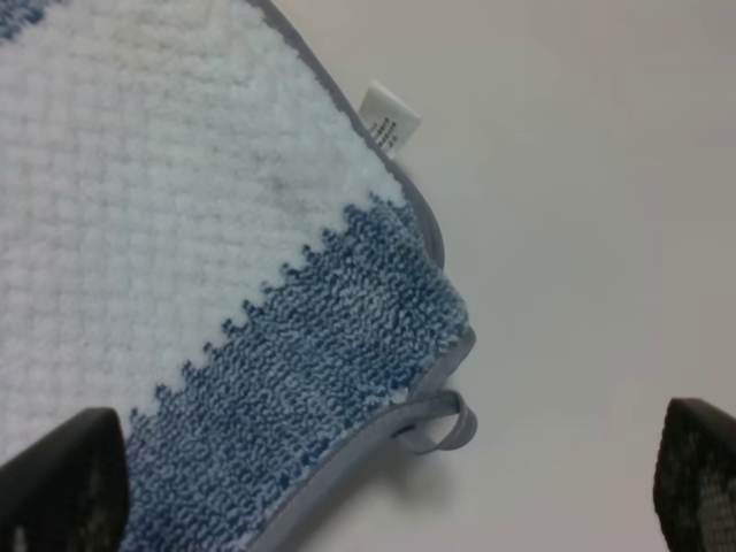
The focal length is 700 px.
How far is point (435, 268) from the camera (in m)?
0.206
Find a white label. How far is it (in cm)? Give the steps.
Location: (390, 117)
Edges: (362, 102), (407, 138)
Size in the image = √((407 - 362)² + (138 - 102)²) = 58 px
Real size ≈ 1.9 cm
Distance from the camera = focal length × real size / size in the image = 700 × 1.9 / 58 = 22.9 cm
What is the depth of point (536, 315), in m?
0.264
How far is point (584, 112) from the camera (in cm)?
28.2
